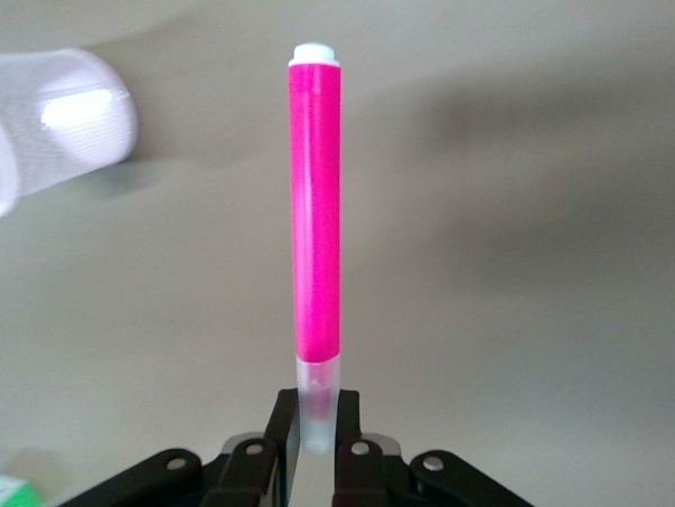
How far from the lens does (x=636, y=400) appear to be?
0.933ft

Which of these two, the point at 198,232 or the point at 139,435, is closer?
the point at 198,232

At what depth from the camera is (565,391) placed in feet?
0.98

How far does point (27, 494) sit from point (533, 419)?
0.74 metres

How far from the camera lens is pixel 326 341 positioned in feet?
0.46

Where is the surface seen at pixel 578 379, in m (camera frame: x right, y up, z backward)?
(0.164, -0.086, -0.291)

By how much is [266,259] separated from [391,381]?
13.7cm

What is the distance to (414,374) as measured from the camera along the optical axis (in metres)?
0.33

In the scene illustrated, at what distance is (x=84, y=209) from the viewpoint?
1.176 ft

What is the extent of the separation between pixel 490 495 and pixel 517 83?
20.0cm

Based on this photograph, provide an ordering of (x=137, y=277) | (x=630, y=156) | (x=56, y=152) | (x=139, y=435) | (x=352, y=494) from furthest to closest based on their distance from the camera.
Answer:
(x=139, y=435), (x=137, y=277), (x=56, y=152), (x=630, y=156), (x=352, y=494)

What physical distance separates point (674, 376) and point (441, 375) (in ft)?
0.48

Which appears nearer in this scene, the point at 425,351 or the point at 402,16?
the point at 402,16

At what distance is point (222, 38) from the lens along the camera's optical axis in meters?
0.26

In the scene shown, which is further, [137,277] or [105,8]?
[137,277]

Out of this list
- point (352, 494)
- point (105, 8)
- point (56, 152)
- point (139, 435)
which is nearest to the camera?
point (352, 494)

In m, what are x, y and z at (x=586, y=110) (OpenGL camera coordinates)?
(0.128, 0.074, -0.218)

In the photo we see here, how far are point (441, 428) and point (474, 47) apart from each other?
0.916 feet

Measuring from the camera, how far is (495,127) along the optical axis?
235 millimetres

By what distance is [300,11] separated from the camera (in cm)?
23.9

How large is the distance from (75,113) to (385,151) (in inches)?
7.43

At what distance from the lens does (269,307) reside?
1.135 feet

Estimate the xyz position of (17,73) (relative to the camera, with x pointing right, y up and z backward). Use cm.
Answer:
(-17.9, 10.1, -24.3)
